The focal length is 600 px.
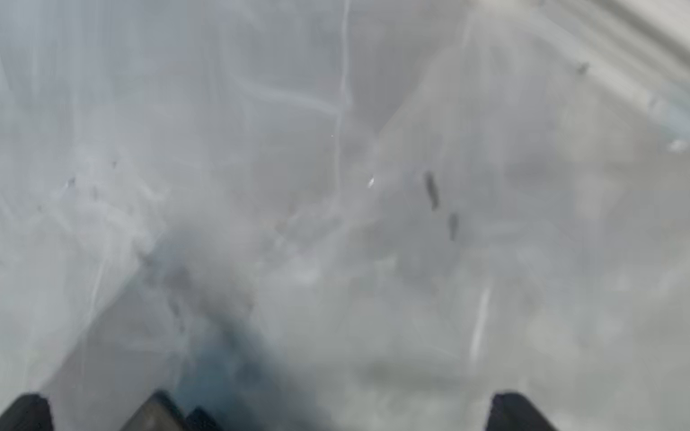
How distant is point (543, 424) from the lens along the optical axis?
95 mm

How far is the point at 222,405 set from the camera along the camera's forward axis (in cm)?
14.9

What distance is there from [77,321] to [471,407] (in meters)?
0.095

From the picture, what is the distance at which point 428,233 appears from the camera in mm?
130

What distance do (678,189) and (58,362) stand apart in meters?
0.144

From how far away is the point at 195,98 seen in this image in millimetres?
136

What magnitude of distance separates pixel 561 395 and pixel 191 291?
0.260 feet

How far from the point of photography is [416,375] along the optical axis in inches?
5.37

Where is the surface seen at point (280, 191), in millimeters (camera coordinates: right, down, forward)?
(-15, -6, 135)

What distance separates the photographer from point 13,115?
0.488ft

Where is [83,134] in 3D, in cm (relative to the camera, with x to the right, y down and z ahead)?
(-6.6, -1.9, 14.5)

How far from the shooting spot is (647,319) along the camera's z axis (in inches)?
4.89

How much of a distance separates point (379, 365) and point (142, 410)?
4.9 centimetres

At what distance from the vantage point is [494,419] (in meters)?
0.104

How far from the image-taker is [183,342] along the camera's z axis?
14.8 cm

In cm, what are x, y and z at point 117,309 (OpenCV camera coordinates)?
(-5.7, 2.1, 15.1)

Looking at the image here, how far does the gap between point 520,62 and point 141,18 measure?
8.6 centimetres

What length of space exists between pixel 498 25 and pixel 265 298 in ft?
0.244
